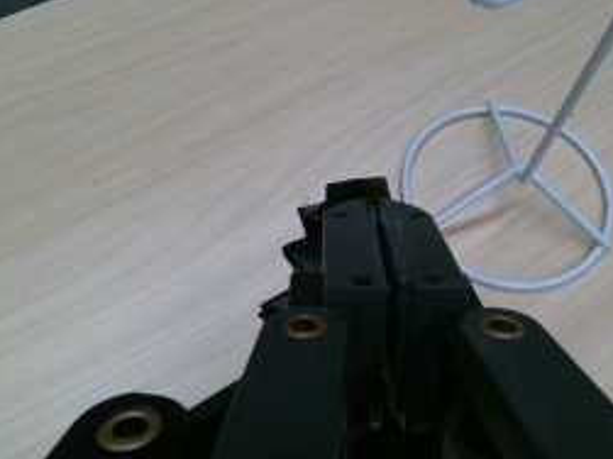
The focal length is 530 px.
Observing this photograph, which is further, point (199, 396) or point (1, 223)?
point (1, 223)

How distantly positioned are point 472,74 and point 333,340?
14.18 inches

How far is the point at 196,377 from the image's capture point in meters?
0.291

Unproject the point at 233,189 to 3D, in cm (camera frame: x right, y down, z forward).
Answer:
(-4.7, -2.6, 34.7)

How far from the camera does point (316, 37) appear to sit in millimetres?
406

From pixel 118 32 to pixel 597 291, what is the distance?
15.02 inches

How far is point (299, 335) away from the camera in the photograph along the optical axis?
75 millimetres

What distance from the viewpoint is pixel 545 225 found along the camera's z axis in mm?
328

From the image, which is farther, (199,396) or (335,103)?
(335,103)

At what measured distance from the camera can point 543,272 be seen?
31.3 cm

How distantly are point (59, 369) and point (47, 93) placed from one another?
7.90 inches

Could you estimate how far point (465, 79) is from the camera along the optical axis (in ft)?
1.264

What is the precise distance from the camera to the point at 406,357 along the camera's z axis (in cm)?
8.5

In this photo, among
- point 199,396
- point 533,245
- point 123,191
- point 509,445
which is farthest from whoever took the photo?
point 123,191

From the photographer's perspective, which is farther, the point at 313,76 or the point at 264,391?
the point at 313,76

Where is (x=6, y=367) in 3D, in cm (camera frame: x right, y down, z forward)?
(-16.4, 7.6, 29.7)

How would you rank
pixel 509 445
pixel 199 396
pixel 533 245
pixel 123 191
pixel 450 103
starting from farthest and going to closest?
pixel 450 103
pixel 123 191
pixel 533 245
pixel 199 396
pixel 509 445

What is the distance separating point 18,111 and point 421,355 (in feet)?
1.248

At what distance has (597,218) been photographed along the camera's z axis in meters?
0.329

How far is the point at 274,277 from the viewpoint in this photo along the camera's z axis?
31.7 cm

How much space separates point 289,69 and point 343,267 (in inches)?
12.80

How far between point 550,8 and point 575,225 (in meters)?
0.199

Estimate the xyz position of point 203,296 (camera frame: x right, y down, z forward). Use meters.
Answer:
(-0.059, 0.039, 0.313)
